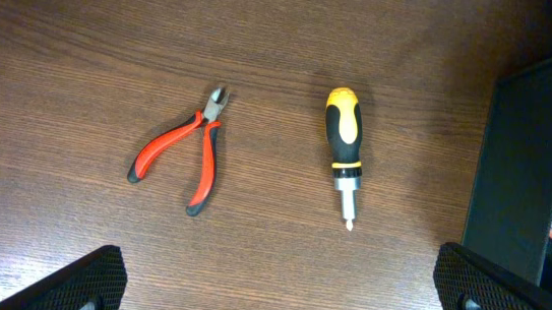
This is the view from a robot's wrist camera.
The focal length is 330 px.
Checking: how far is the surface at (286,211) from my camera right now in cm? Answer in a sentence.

It's about 29.1 centimeters away.

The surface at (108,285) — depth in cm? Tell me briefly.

Around 8.9 centimeters.

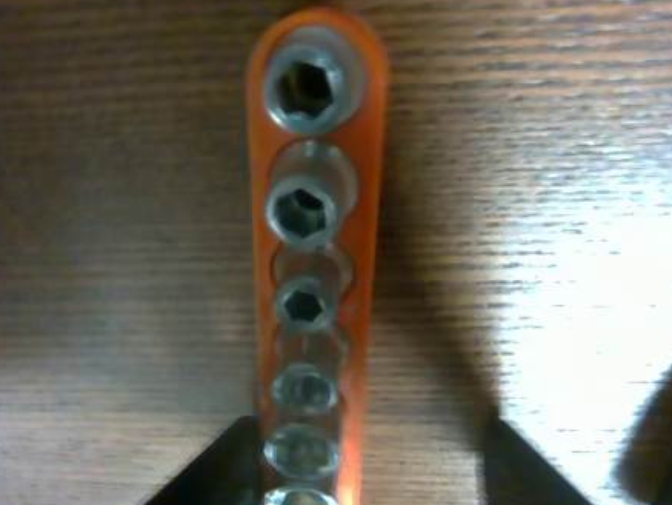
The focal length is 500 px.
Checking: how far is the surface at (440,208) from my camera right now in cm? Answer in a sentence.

It's about 7.5 centimeters away.

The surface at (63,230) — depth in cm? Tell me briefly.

Around 8.5 centimeters.

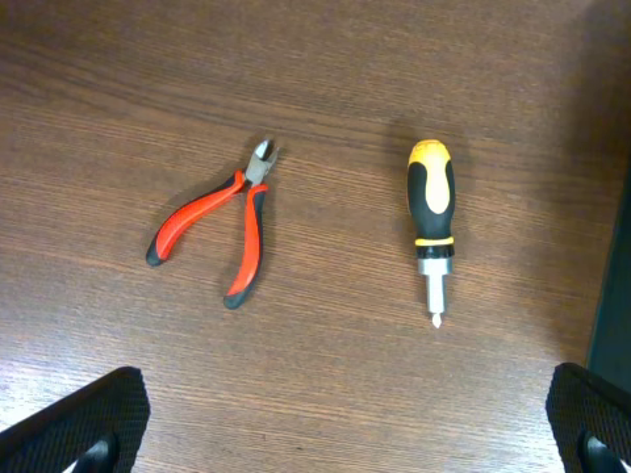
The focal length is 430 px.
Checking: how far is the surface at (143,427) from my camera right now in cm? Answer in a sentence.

It's about 9.9 centimeters away.

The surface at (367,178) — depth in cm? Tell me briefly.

Around 28.8 centimeters.

